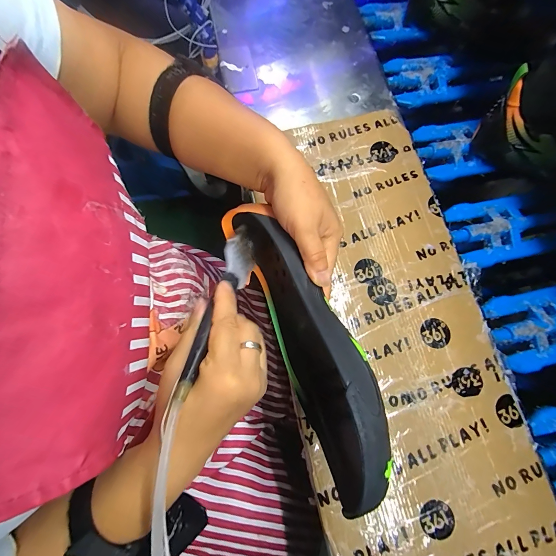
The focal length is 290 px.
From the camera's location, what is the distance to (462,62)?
50.5cm

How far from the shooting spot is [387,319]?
34.2 centimetres

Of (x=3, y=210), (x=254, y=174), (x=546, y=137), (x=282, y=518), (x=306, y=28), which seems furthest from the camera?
(x=306, y=28)

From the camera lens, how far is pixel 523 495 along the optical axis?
0.970 feet

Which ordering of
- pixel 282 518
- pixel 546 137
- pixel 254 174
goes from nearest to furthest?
pixel 254 174
pixel 546 137
pixel 282 518

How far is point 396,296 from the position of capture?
35.2 cm

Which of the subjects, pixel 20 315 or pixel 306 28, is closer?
pixel 20 315

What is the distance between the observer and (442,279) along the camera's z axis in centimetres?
35.6

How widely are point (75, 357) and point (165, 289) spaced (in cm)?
15.5

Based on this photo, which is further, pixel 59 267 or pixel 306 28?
pixel 306 28

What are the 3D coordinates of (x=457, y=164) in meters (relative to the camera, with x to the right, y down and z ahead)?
(0.276, -0.175, 0.449)

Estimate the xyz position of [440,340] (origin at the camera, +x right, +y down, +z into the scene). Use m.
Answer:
(0.187, 0.072, 0.337)

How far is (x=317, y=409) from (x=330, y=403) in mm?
21

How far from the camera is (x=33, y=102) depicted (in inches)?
6.49

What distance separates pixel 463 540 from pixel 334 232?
1.065 feet

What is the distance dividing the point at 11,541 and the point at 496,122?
2.198ft

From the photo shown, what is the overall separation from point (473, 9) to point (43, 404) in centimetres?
74.0

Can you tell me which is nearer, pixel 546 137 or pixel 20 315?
pixel 20 315

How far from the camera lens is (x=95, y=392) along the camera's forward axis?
0.604ft

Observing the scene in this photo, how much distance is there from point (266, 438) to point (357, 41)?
0.671m

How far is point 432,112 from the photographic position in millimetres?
496

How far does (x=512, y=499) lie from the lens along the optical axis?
0.295m

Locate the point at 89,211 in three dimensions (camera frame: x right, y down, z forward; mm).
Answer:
(-121, -43, 189)
